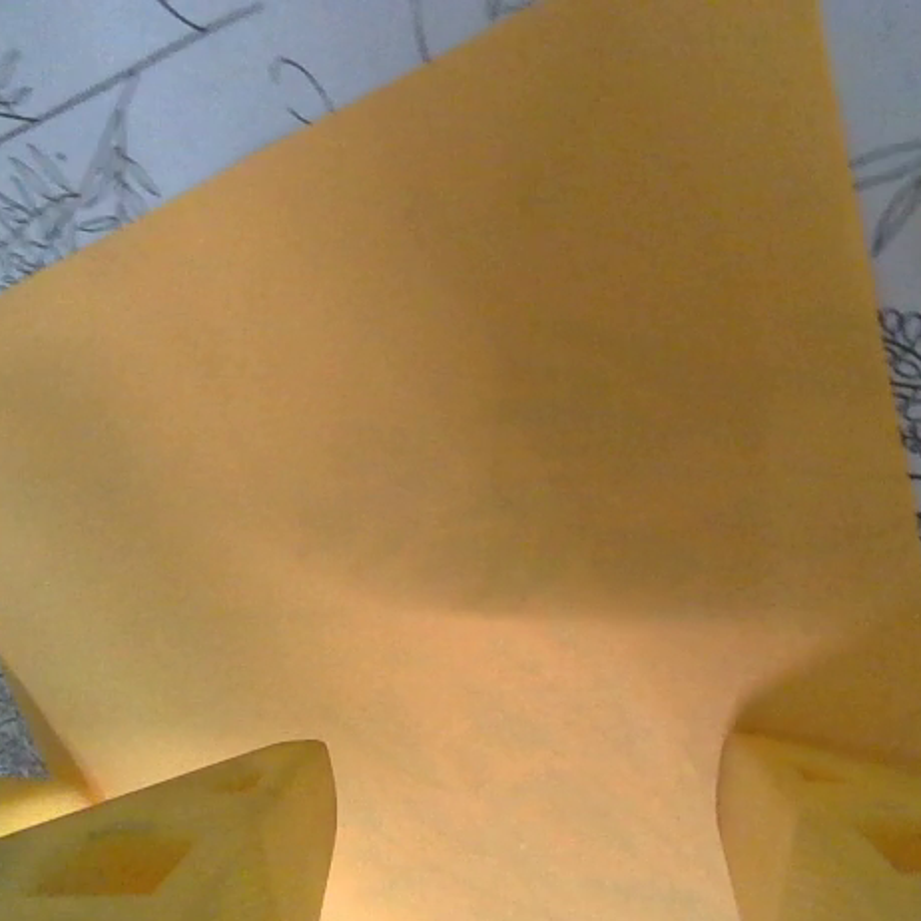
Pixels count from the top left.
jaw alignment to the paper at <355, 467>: Left by 2.3 centimeters; up by 2.8 centimeters.
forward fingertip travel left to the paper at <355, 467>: 2.8 centimeters.
